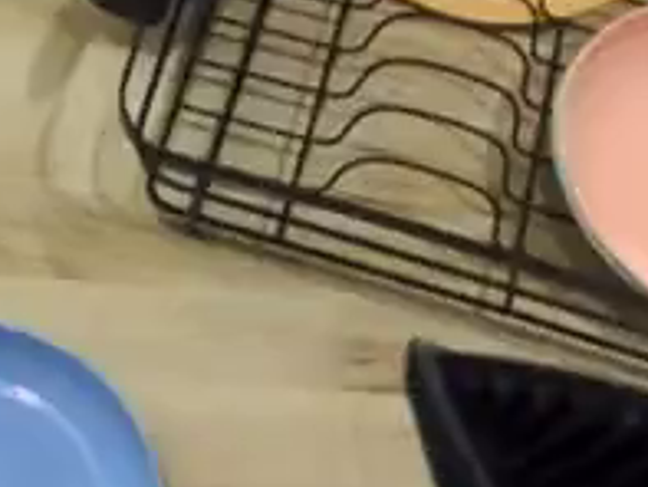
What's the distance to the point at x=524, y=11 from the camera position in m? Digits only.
0.643

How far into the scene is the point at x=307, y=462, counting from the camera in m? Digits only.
0.541

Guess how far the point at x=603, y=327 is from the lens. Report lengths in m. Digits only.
0.599

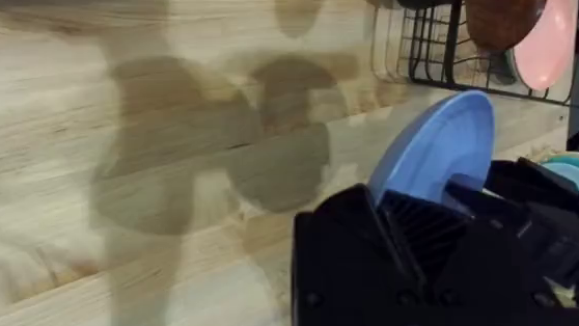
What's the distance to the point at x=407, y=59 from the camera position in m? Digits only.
0.545

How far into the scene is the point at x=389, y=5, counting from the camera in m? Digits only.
0.513

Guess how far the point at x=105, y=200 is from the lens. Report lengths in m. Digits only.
0.372

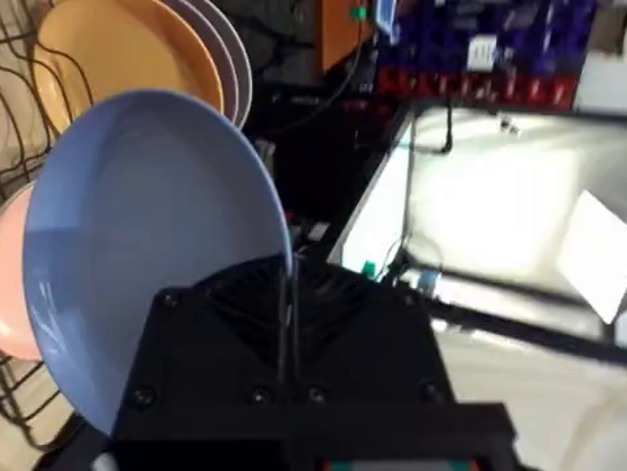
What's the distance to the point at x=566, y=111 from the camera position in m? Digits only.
2.164

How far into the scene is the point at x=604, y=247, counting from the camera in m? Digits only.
2.182

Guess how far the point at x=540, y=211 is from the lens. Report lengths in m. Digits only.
2.425

